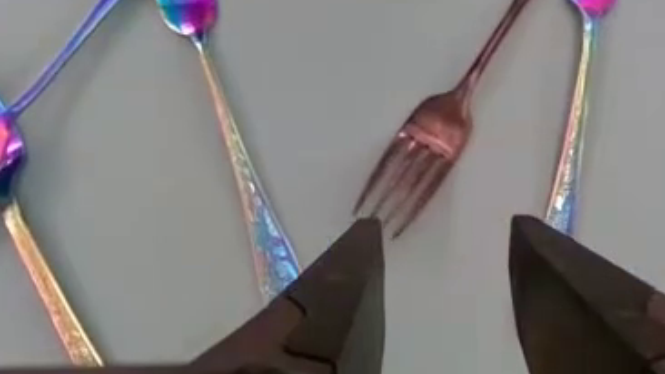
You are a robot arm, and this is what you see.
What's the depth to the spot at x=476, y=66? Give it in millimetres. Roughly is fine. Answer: 242 millimeters
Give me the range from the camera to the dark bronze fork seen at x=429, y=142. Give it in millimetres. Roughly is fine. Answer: 232 millimeters
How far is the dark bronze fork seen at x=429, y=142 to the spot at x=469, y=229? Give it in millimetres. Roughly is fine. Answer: 38 millimeters
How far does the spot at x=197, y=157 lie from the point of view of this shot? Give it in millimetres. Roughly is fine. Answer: 235 millimeters
